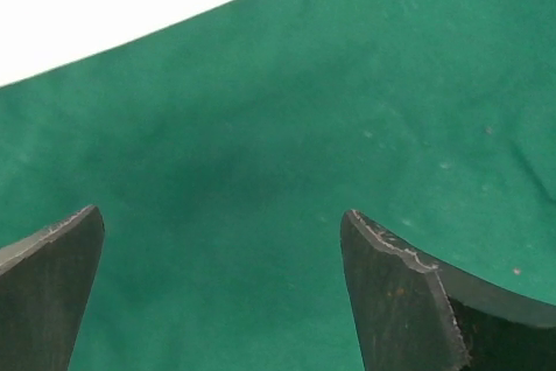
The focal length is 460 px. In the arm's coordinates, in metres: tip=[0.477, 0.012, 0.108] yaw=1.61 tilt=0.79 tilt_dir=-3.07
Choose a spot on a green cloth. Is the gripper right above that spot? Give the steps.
Green cloth: at (419, 82)
Where the gripper would land: (232, 187)
Error right in the picture ≈ 0.092 m
Error up in the picture ≈ 0.053 m
Picture right, in the arm's axes = (cos(yaw), sin(yaw)) = (cos(1.61), sin(1.61)) = (-0.039, 0.999)
Picture up, in the arm's axes = (-sin(yaw), cos(yaw)) = (-0.999, -0.039)
Move = error right * picture right + error up * picture up = 0.092 * (-0.039, 0.999) + 0.053 * (-0.999, -0.039) = (-0.057, 0.090) m
New position = tip + move = (0.477, 0.012) + (-0.057, 0.090) = (0.420, 0.102) m
Distance to move = sqrt((-0.057)^2 + 0.090^2) = 0.107 m
Lined up (within 0.02 m)? 0.107 >= 0.02, so no
